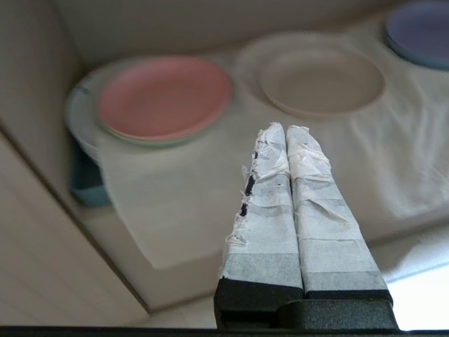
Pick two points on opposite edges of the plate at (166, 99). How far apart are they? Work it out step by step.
True size ≈ 19.9 cm
Endpoints: (98, 112), (231, 88)
Apparent size = √((231 − 98)² + (112 − 88)²) = 135 px
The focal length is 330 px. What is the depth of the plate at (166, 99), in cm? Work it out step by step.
Depth = focal length × true size ÷ apparent size = 330 × 19.9 ÷ 135 = 48.6 cm
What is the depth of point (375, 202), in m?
0.60
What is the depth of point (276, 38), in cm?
63.6
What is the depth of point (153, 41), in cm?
65.6
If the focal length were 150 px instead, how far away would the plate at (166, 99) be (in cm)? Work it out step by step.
Depth = focal length × true size ÷ apparent size = 150 × 19.9 ÷ 135 = 22.1 cm
